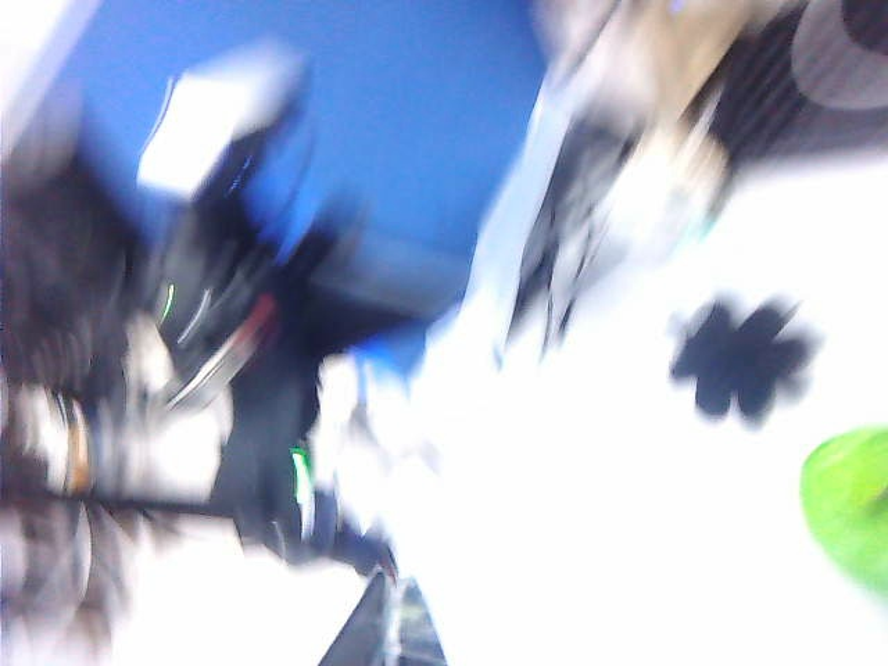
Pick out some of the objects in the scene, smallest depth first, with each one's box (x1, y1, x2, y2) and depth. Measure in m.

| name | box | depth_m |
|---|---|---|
| bright green object | [801, 427, 888, 595] | 0.263 |
| black flower-shaped object | [672, 301, 812, 420] | 0.394 |

